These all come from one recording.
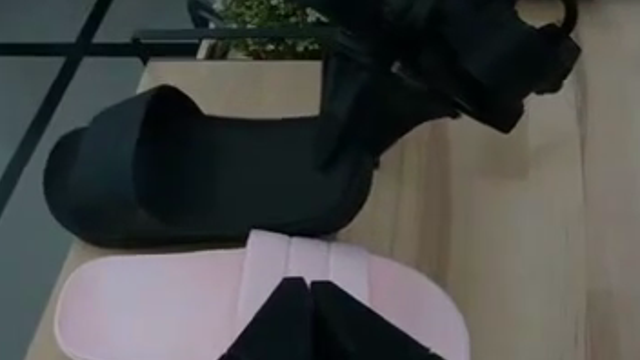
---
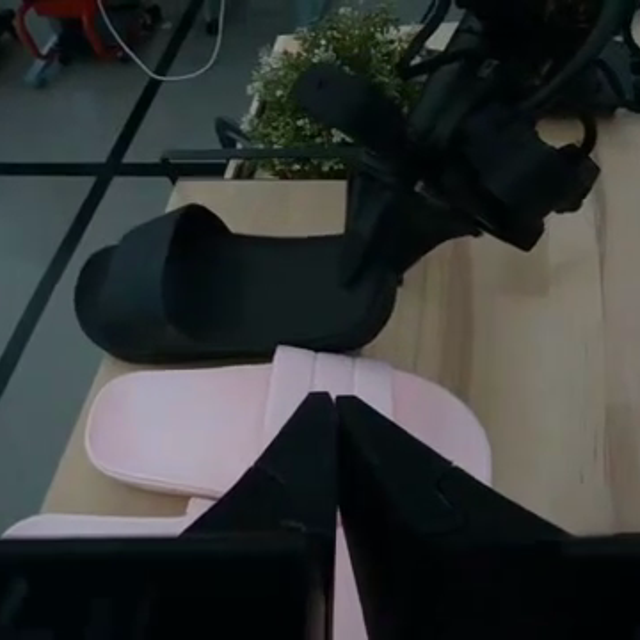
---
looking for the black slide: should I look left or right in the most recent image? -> left
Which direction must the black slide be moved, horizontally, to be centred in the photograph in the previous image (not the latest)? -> right
